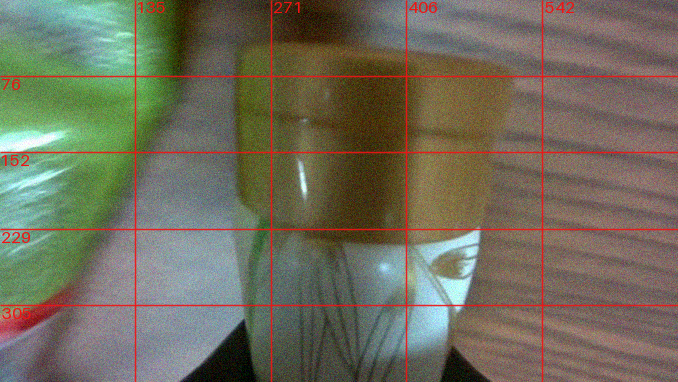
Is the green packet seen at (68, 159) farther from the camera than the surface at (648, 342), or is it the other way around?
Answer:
The surface at (648, 342).
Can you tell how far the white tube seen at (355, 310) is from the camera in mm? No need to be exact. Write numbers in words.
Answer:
Sixty-six millimetres.
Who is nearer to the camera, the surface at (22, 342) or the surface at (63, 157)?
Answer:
The surface at (63, 157).
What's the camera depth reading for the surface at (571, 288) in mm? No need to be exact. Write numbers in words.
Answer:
One hundred twenty-four millimetres.
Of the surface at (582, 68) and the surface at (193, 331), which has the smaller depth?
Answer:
The surface at (582, 68).
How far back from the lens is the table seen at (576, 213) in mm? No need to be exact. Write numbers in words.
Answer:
One hundred eleven millimetres.
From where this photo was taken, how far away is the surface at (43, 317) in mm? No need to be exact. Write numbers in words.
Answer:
One hundred twenty millimetres.
